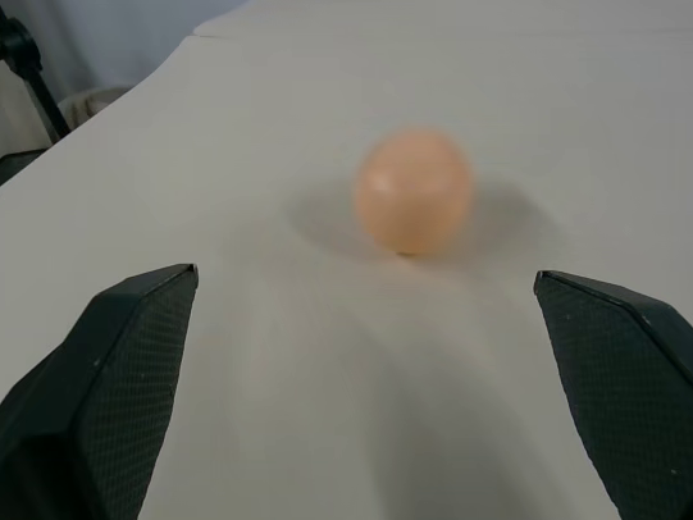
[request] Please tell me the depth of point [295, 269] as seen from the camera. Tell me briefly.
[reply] Around 6.7 in.
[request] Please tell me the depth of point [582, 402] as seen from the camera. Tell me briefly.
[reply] Around 3.4 in.
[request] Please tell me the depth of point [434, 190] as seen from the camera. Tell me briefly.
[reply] Around 6.6 in.
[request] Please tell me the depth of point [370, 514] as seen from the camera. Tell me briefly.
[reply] Around 4.2 in.
